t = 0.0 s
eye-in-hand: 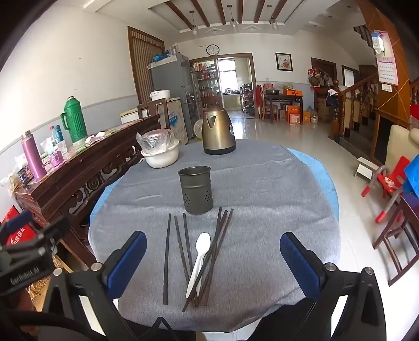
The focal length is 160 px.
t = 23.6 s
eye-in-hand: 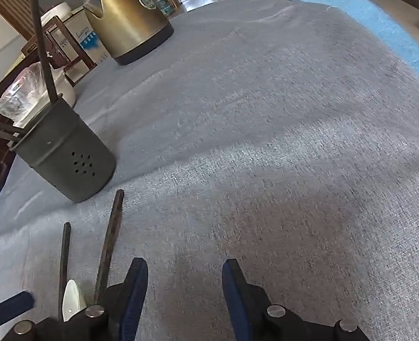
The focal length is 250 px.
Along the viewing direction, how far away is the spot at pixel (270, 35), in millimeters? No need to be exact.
I'd estimate 300 mm.
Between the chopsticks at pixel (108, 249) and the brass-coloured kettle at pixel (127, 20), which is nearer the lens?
The chopsticks, it seems.
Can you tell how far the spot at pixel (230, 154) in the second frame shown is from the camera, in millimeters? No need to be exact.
Somewhere near 200 mm.
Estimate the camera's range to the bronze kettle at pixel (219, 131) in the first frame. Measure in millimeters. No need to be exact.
Somewhere near 672 mm.
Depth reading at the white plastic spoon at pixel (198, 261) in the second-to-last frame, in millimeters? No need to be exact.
Roughly 285 mm.
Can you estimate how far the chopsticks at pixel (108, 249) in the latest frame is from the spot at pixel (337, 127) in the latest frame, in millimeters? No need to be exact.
Around 214 mm.
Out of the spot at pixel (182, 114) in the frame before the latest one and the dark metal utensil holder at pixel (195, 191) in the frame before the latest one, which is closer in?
The dark metal utensil holder at pixel (195, 191) in the frame before the latest one is nearer.
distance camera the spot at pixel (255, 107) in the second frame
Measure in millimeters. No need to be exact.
The camera is 222 mm from the spot at pixel (255, 107) in the second frame.
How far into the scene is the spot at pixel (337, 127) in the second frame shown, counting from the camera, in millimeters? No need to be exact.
Depth: 170 mm.
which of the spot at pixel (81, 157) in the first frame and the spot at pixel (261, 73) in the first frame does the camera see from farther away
Probably the spot at pixel (261, 73) in the first frame.
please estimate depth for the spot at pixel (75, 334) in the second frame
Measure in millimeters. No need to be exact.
Its depth is about 55 mm.
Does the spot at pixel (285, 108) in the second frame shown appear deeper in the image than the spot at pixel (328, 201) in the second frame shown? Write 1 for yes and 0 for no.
1
